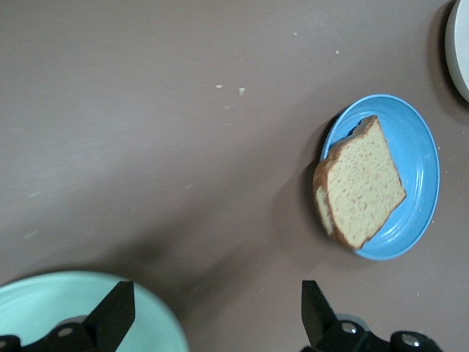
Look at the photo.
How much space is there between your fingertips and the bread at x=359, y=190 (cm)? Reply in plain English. roughly 20.6 cm
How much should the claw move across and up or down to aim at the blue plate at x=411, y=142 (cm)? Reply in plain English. Adjust 24.2 cm to the right and 9.2 cm up.
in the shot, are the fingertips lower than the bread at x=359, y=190 Yes.
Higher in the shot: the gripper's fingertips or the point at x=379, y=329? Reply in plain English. In the shot, the gripper's fingertips appear higher than the point at x=379, y=329.
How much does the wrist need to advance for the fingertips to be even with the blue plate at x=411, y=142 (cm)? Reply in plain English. Around 21.9 cm to go.
